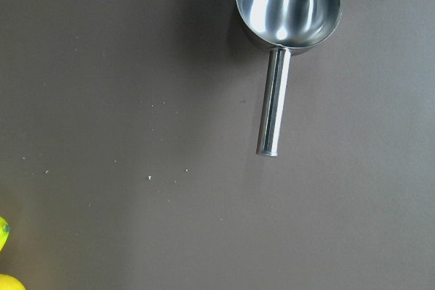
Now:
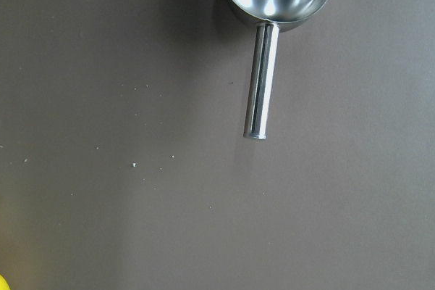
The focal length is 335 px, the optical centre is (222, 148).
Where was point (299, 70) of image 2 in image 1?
[307, 90]
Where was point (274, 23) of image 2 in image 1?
[286, 48]
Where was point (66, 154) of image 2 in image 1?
[85, 166]
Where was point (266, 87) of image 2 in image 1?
[278, 107]
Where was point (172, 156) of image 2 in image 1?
[186, 169]
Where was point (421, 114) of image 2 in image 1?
[422, 134]
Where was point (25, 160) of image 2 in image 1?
[46, 172]
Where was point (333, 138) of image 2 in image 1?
[339, 155]
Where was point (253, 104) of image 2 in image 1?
[266, 123]
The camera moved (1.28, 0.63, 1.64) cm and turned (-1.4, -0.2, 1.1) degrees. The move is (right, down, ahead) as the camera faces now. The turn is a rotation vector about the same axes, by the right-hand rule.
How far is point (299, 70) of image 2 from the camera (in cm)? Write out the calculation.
In image 1: (307, 90)
Lens distortion: small
Without the rotation = (307, 90) rotated by (1.4, 0.2, -1.1) degrees = (307, 80)
Disparity in y = 80 − 70 = 10 px
Pixels from centre = 80 − 148 = -68 px
Depth = (focal length × move down − pixels from centre × move ahead) ÷ disparity = (335 × 0.63 − (-68) × 1.64) ÷ 10 = (211.05 − (-111.52)) ÷ 10 = 322.57 ÷ 10 = 32.3 cm
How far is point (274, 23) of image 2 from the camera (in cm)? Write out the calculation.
In image 1: (286, 48)
Lens distortion: small
Without the rotation = (286, 48) rotated by (1.4, 0.2, -1.1) degrees = (286, 38)
Disparity in y = 38 − 23 = 15 px
Pixels from centre = 38 − 148 = -110 px
Depth = (focal length × move down − pixels from centre × move ahead) ÷ disparity = (335 × 0.63 − (-110) × 1.64) ÷ 15 = (211.05 − (-180.4)) ÷ 15 = 391.45 ÷ 15 = 26.1 cm
